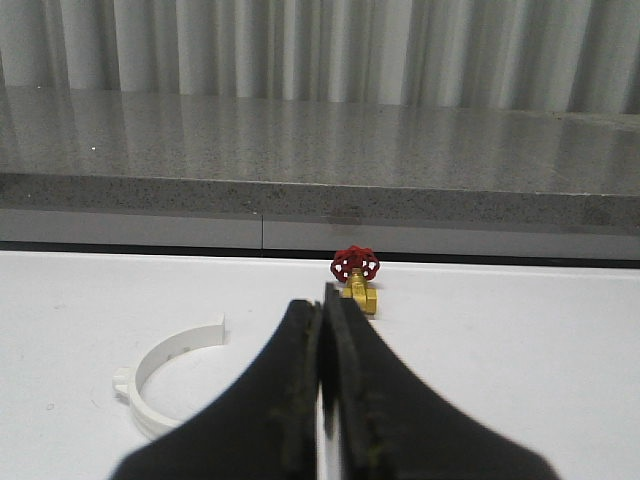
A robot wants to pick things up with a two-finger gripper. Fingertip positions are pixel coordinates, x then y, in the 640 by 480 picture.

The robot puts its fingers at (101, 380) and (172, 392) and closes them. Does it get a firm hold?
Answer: Yes

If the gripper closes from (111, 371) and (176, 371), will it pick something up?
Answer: Yes

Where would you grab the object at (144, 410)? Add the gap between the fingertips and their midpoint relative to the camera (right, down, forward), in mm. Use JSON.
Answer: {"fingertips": [[127, 366], [165, 370]], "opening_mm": 32, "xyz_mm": [-140, 121, 396]}

